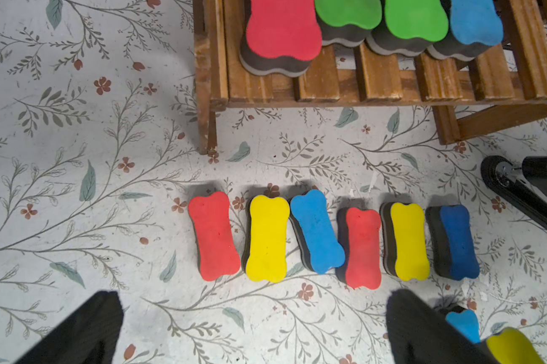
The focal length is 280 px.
Question: does the gripper's pointing line pass within 5 cm of the red eraser at 208,210
Answer: No.

Question: In tool terms, how much left/right and up/down until the tool tip points at the green eraser at 346,0? A rough figure will do.
Answer: You'd go 5 cm right and 8 cm up.

Question: Approach-axis distance from fingertips to the red eraser at 208,210, please. A rough figure will do.
Answer: It's 14 cm.

Question: Does the blue eraser at 321,250 appear on the left or right relative to the tool tip?
Answer: Right, no doubt.

